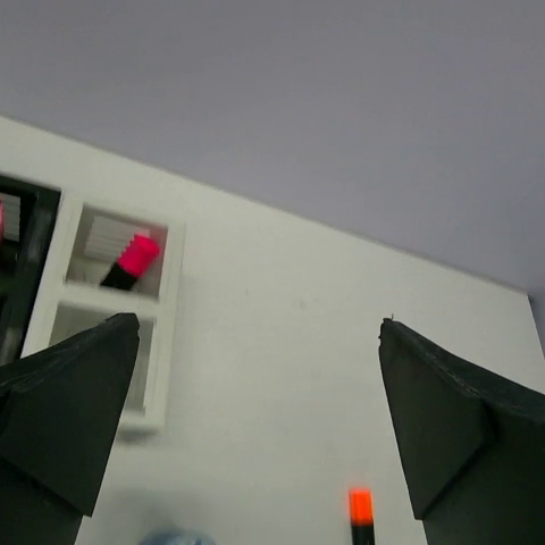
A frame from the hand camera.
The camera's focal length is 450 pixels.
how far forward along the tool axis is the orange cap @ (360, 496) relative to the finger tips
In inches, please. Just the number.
1.9

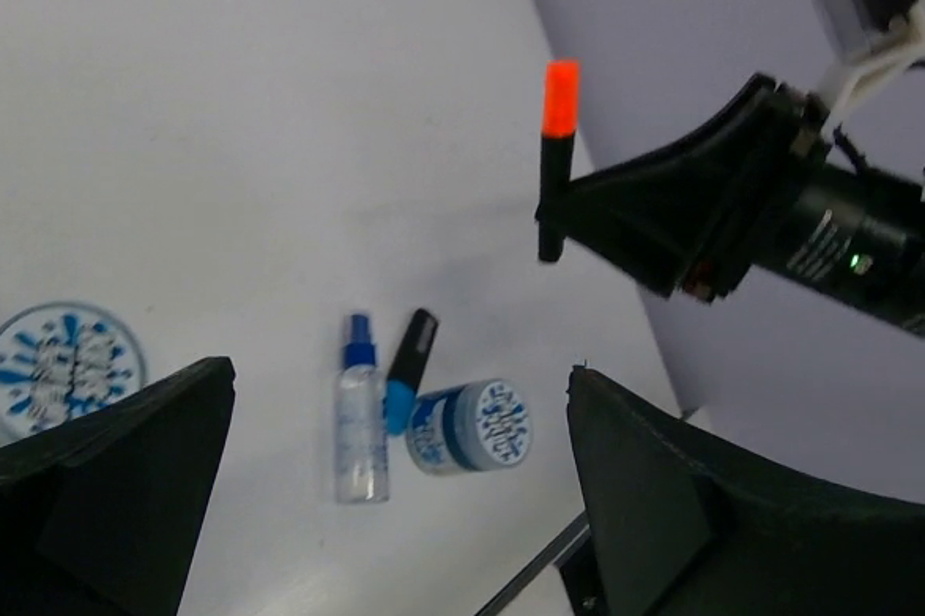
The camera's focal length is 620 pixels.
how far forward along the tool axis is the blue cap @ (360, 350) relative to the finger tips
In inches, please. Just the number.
6.5

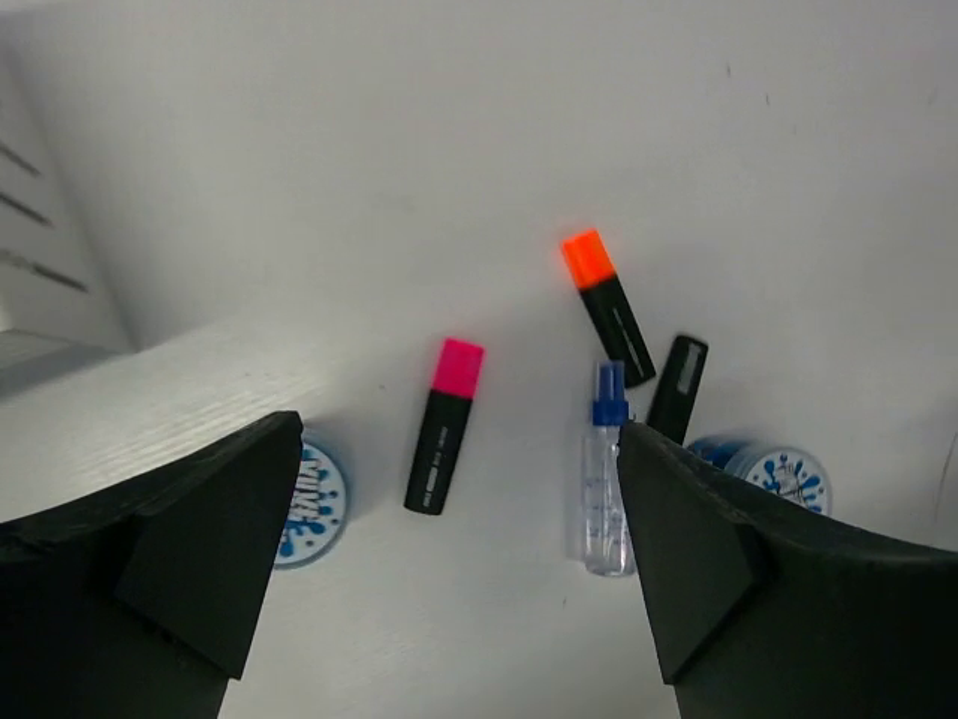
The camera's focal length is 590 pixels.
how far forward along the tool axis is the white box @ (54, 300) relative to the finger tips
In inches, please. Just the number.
4.0

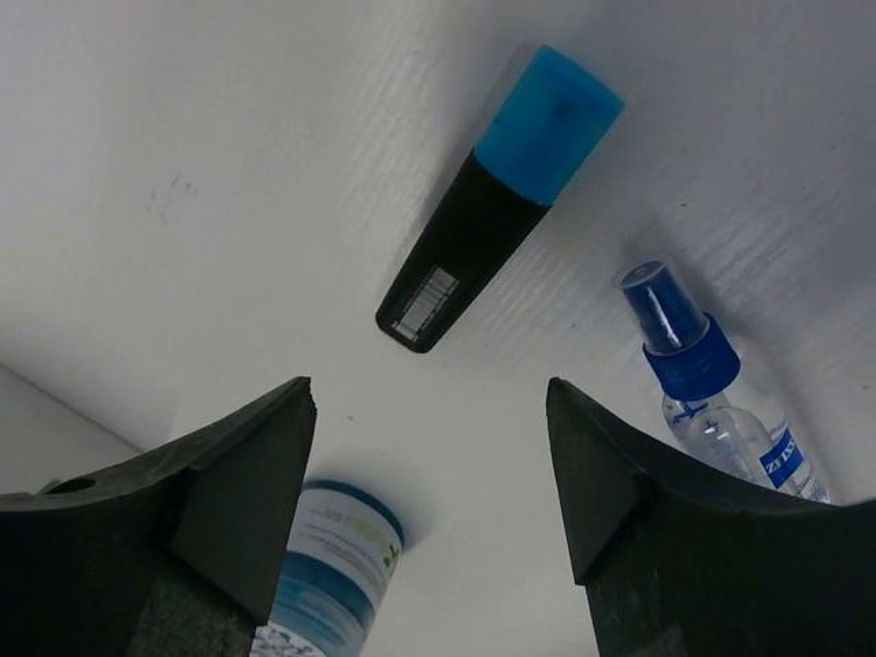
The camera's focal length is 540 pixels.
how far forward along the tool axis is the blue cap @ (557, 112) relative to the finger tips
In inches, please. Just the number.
1.8

